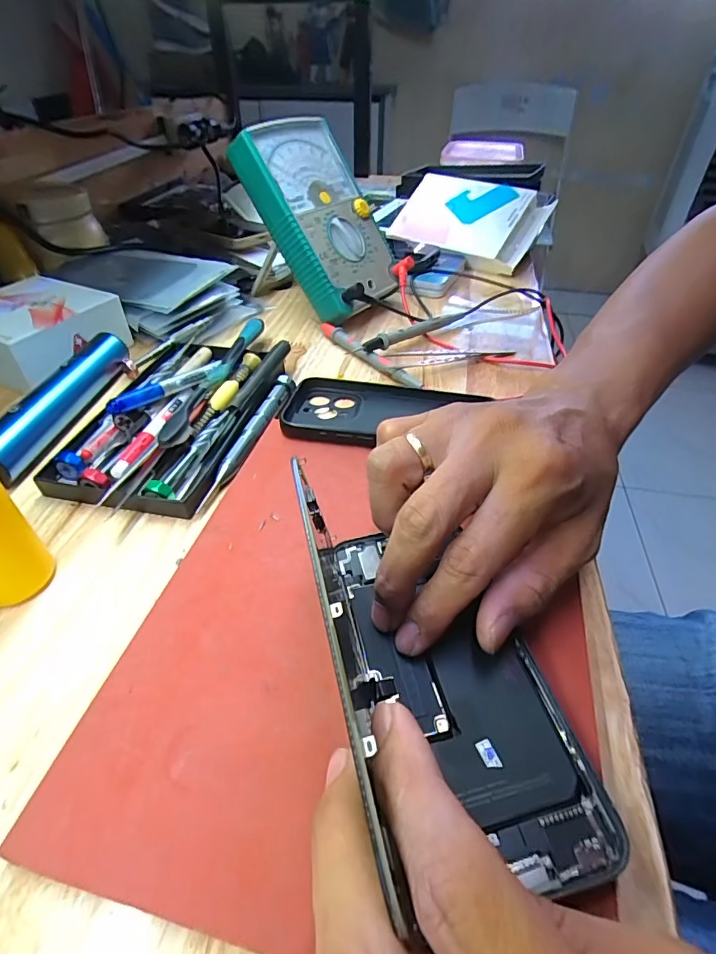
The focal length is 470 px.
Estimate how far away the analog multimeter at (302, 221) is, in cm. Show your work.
Edge pixels: (264, 122), (363, 311)
Physical size ≈ 19.4 cm
Apparent size = √((363 − 264)² + (311 − 122)²) = 213 px
Depth = focal length × physical size / apparent size = 470 × 19.4 / 213 = 42.8 cm
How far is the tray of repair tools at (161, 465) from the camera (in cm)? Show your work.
Edge pixels: (36, 487), (290, 349)
Physical size ≈ 19.8 cm
Apparent size = √((290 − 36)² + (487 − 349)²) = 289 px
Depth = focal length × physical size / apparent size = 470 × 19.8 / 289 = 32.2 cm
